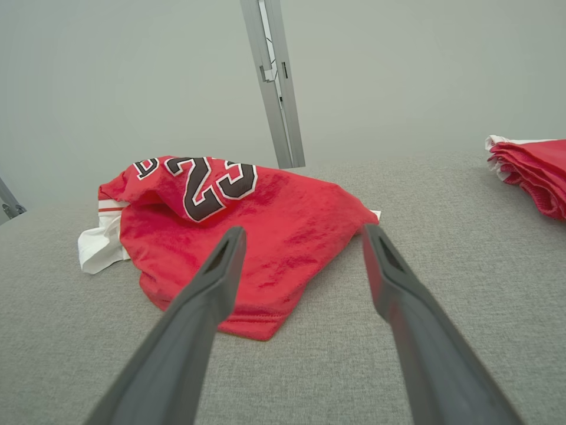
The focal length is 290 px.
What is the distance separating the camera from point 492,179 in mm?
333

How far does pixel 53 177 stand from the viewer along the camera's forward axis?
95.4cm

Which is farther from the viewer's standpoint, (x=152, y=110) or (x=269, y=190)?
(x=152, y=110)

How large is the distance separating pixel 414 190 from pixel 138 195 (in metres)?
0.300

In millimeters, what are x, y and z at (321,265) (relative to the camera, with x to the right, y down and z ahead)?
(31, 43, 231)

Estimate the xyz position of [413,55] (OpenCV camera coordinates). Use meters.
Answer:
(0.281, -0.336, 0.609)

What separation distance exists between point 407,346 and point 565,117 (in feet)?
2.810

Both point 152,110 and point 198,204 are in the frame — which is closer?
point 198,204

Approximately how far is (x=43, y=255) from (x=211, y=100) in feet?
1.667

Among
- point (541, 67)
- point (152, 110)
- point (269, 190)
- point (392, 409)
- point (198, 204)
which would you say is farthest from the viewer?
point (152, 110)

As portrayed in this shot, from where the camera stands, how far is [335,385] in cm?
17.9

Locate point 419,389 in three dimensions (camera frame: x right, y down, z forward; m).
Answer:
(0.029, 0.038, 0.061)

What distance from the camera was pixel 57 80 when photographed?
771 millimetres

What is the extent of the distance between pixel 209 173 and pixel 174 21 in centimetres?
55.3

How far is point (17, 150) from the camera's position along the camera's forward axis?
0.916m

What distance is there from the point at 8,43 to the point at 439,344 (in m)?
1.111

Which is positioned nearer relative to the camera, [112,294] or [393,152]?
[112,294]

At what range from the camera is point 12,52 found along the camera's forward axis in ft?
2.452

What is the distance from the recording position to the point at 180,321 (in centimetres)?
7.3

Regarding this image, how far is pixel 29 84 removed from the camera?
790 mm

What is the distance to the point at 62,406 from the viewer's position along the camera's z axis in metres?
0.206

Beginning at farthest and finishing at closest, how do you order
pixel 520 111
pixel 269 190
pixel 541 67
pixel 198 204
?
1. pixel 520 111
2. pixel 541 67
3. pixel 198 204
4. pixel 269 190

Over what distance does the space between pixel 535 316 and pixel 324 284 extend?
0.147 m
